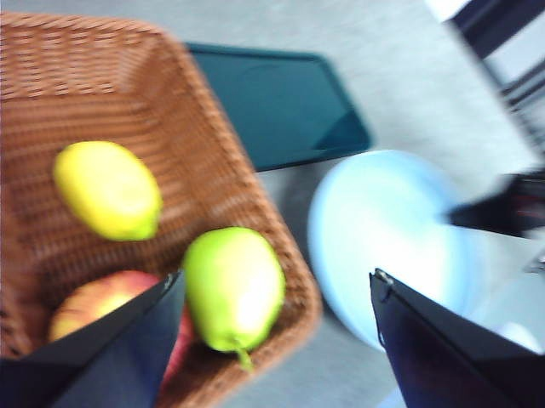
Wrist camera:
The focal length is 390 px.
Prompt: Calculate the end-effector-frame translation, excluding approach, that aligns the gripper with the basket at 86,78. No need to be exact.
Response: The in-plane displacement between the gripper axis and the basket at 86,78 amounts to 16 cm left and 6 cm up.

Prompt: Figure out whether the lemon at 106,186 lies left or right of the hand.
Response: From the hand's current position, the lemon at 106,186 is to the left.

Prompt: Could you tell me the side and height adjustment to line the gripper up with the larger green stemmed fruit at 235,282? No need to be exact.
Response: You point straight at the larger green stemmed fruit at 235,282 after moving 3 cm left and 6 cm down.

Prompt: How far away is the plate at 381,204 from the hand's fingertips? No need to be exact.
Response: Straight-line range from the fingertips to the plate at 381,204: 38 cm.

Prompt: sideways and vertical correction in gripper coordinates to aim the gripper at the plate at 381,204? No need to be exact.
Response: The sideways and vertical offset from the gripper's axis to the plate at 381,204 is 13 cm right and 10 cm down.

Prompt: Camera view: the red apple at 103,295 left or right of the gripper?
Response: Compared with the jaws, the red apple at 103,295 is off to the left.

